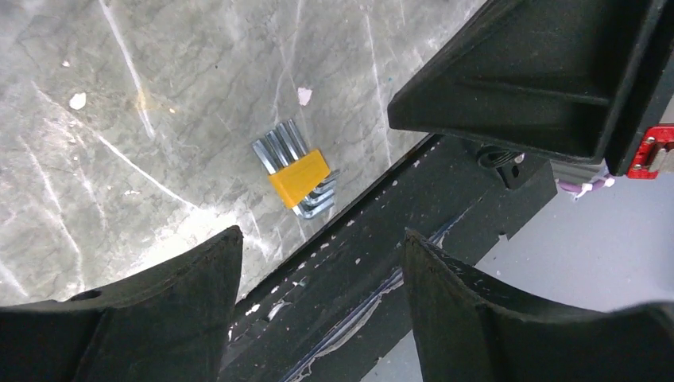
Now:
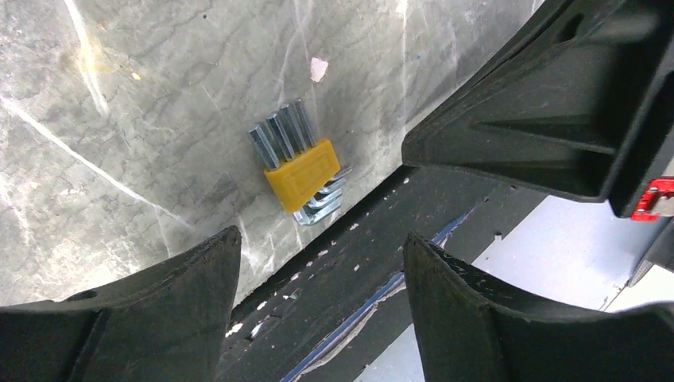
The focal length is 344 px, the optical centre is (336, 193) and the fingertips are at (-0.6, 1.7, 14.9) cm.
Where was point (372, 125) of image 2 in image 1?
[355, 136]
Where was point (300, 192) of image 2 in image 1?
[296, 192]
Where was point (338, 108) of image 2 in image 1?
[324, 125]
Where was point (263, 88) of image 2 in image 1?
[262, 113]
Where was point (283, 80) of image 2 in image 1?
[277, 106]
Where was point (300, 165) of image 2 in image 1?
[295, 170]
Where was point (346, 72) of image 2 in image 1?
[328, 96]
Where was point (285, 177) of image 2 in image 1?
[282, 179]
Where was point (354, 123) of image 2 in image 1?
[340, 136]
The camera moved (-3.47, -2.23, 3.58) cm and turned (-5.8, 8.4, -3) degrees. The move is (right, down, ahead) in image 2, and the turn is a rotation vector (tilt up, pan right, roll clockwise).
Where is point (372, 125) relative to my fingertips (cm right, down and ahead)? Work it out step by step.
Same point in image 1: (355, 136)
Lens distortion: small
Corrected for the turn = (355, 136) rotated by (5.8, -8.4, 3) degrees = (308, 99)
Disparity in x = 308 - 372 = -64 px
Pixels from centre = 308 - 336 = -28 px
Depth = (focal length * move right - pixels from centre * move ahead) / disparity = (344 * (-3.47) - (-28) * 3.58) / (-64) = (-1193.68 - (-100.24)) / (-64) = -1093.44 / (-64) = 17.1 cm
Right of the camera = (x - centre x) * depth / focal length = (372 - 336) * 17.1 / 344 = 1.8 cm
Down from the camera = (y - centre y) * depth / focal length = (125 - 193) * 17.1 / 344 = -3.4 cm
Offset = (right, down, depth) - fingertips = (1.8, -3.4, 17.1) - (-0.6, 1.7, 14.9) = (2.4, -5.1, 2.2) cm
If I closed now, would that point be between the fingertips? no
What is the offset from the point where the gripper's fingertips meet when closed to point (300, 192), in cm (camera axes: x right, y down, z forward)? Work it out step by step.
Same point in image 1: (296, 192)
Lens distortion: small
Corrected for the turn = (296, 192) rotated by (5.8, -8.4, 3) degrees = (244, 153)
Disparity in x = 244 - 300 = -56 px
Pixels from centre = 244 - 336 = -92 px
Depth = (focal length * move right - pixels from centre * move ahead) / disparity = (344 * (-3.47) - (-92) * 3.58) / (-56) = (-1193.68 - (-329.36)) / (-56) = -864.32 / (-56) = 15.4 cm
Right of the camera = (x - centre x) * depth / focal length = (300 - 336) * 15.4 / 344 = -1.6 cm
Down from the camera = (y - centre y) * depth / focal length = (192 - 193) * 15.4 / 344 = 0.0 cm
Offset = (right, down, depth) - fingertips = (-1.6, 0.0, 15.4) - (-0.6, 1.7, 14.9) = (-1.0, -1.7, 0.5) cm
If I closed now, would that point be between the fingertips? no
